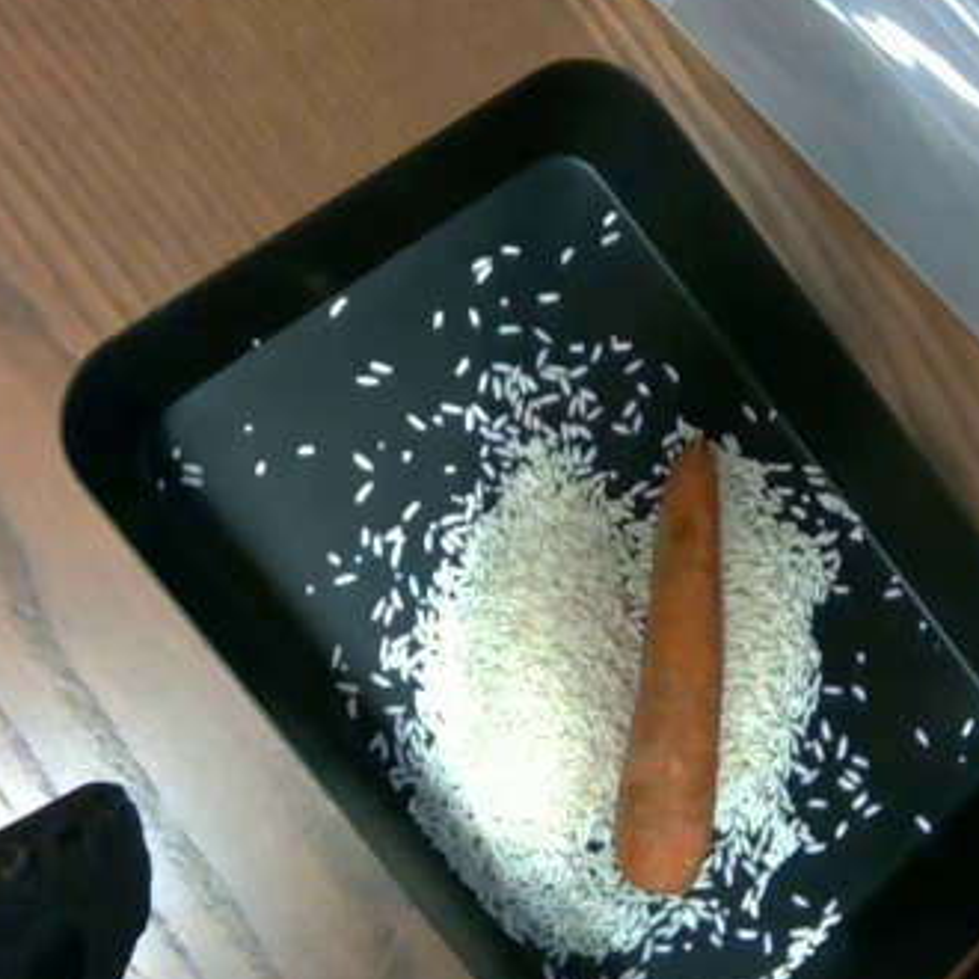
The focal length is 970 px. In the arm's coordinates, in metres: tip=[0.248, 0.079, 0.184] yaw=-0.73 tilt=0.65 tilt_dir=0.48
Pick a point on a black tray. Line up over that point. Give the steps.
Black tray: at (565, 152)
Spot straight below the gripper: (423, 699)
Error right in the picture: about 0.039 m
Error up in the picture: about 0.169 m
Picture right, in the arm's axes = (cos(yaw), sin(yaw)) = (cos(-0.73), sin(-0.73)) = (0.745, -0.667)
Picture up, in the arm's axes = (-sin(yaw), cos(yaw)) = (0.667, 0.745)
Move = error right * picture right + error up * picture up = 0.039 * (0.745, -0.667) + 0.169 * (0.667, 0.745) = (0.142, 0.100) m
Target = tip + move = (0.248, 0.079) + (0.142, 0.100) = (0.390, 0.179) m
Length of the move = sqrt(0.142^2 + 0.100^2) = 0.174 m
Lined up before the move (within 0.02 m)? 0.174 >= 0.02, so no
